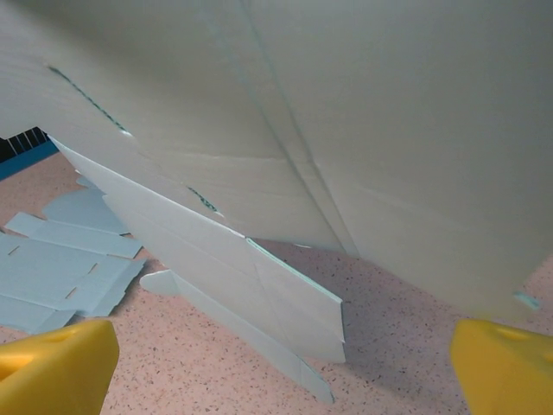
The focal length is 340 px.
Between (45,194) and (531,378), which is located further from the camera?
(45,194)

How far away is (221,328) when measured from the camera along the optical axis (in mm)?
412

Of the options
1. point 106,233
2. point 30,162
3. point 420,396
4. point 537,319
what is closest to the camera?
point 420,396

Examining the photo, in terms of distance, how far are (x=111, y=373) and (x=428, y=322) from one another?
408mm

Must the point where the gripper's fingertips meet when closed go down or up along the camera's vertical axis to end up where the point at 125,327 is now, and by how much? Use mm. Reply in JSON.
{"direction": "down", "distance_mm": 109}

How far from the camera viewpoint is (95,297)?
1.468ft

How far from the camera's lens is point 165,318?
424 mm

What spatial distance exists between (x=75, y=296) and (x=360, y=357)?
1.232 ft

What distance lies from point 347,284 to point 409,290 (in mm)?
81

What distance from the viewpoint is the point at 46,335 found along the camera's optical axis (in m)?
0.081

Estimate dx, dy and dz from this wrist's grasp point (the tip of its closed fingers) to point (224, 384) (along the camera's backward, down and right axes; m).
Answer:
(-0.267, 0.151, -0.059)

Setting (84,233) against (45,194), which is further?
(45,194)

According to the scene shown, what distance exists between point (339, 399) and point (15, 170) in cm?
78.8

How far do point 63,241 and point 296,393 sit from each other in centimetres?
42.5

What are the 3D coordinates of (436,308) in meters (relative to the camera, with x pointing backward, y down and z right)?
(-0.430, 0.124, 0.203)

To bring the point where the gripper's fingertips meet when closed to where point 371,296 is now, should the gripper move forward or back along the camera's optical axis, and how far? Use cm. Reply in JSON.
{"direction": "forward", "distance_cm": 35.3}

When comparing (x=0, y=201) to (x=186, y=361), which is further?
(x=0, y=201)

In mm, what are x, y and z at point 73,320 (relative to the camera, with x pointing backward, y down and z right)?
(-422, 138, -258)

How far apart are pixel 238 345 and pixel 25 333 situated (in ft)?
0.860

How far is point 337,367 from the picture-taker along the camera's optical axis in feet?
1.222

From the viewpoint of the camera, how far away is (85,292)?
0.454m

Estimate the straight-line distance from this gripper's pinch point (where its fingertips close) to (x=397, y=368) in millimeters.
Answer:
337

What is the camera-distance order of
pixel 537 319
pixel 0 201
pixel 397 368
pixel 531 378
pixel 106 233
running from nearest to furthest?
pixel 531 378 < pixel 397 368 < pixel 537 319 < pixel 106 233 < pixel 0 201

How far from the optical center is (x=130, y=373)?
36.9 cm

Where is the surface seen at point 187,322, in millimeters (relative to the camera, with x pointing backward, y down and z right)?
(-418, 139, -111)

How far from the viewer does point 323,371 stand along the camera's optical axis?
14.58 inches

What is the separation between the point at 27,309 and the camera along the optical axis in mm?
435
